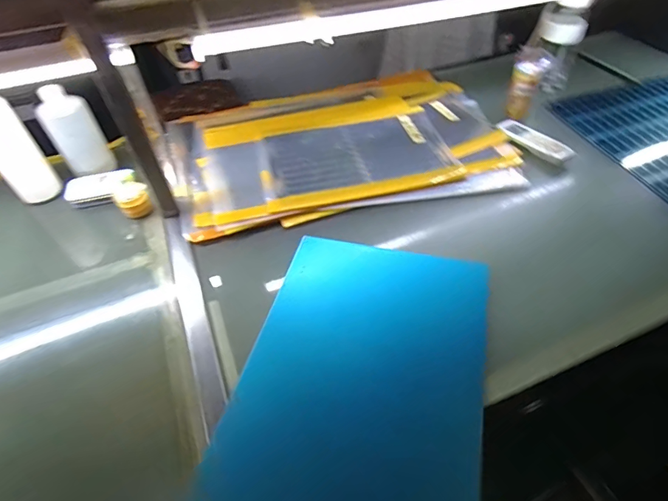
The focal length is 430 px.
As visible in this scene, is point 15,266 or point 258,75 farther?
point 258,75

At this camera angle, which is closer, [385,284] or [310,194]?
[385,284]

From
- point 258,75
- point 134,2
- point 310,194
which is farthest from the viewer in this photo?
point 258,75

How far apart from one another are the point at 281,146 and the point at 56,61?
1.268ft

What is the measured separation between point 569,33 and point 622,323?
25.67 inches

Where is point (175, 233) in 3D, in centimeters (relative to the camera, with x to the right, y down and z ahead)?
(-25.8, -2.7, 71.7)

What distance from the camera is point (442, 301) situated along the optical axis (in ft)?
1.985

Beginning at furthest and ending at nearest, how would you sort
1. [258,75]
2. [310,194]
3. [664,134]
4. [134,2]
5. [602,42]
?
[258,75] → [602,42] → [664,134] → [310,194] → [134,2]

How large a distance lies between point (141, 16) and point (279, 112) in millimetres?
387

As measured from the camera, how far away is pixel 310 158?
81.8 centimetres

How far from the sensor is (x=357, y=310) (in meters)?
0.634

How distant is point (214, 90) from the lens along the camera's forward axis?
4.542 feet

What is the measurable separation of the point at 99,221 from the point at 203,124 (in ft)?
0.938

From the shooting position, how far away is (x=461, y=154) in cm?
80.5

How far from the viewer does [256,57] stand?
167.0cm

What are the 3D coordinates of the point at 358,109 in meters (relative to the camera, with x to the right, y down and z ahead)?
(0.056, -0.306, 0.923)

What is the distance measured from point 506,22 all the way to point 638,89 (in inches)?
40.72

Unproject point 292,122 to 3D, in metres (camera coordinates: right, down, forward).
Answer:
(-0.085, -0.265, 0.892)

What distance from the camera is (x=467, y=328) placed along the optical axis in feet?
1.882

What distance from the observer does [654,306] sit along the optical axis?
57.4 cm

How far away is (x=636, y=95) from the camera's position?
3.032 ft

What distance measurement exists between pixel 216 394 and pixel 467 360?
319 mm
